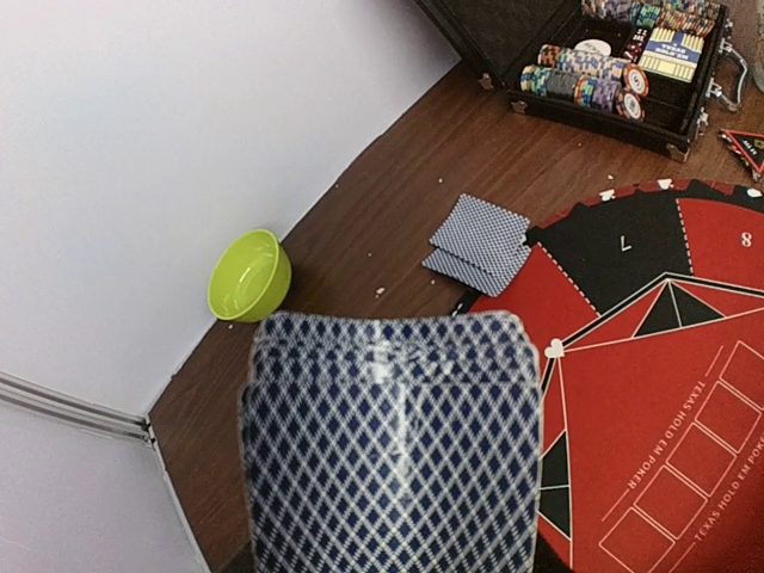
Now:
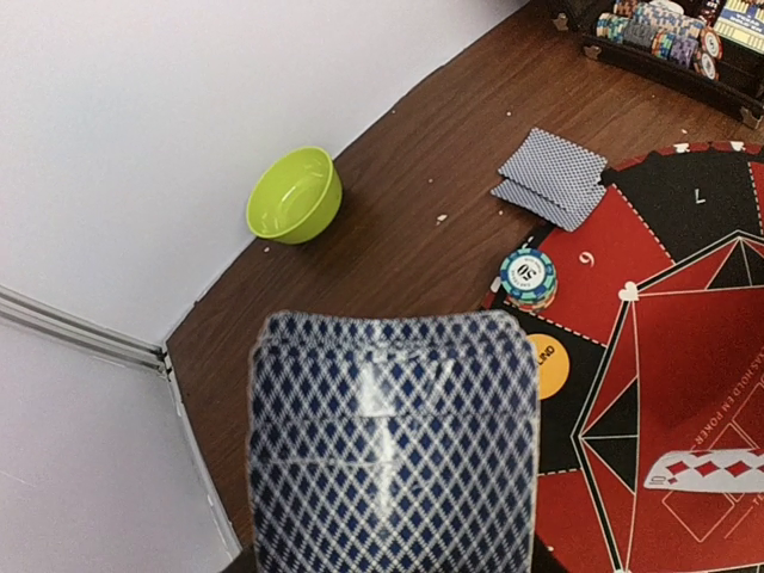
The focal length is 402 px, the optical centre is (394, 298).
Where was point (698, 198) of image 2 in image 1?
[624, 245]
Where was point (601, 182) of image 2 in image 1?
[525, 242]
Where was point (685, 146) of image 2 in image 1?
[611, 192]
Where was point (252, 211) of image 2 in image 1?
[213, 295]
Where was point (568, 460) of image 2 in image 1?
hidden
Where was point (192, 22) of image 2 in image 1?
[140, 123]
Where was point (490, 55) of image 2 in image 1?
[424, 120]
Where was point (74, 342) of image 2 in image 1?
[63, 417]
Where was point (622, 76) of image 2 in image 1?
[549, 128]
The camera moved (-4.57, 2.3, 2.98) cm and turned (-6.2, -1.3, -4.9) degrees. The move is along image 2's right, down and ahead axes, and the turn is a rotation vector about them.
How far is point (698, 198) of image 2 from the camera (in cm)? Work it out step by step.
Same point in image 1: (624, 245)
Lens distortion: too large to triangulate
Estimated depth: about 26.0 cm
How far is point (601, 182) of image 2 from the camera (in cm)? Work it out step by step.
Same point in image 1: (525, 242)
Lens distortion: too large to triangulate
Estimated depth: about 30.3 cm
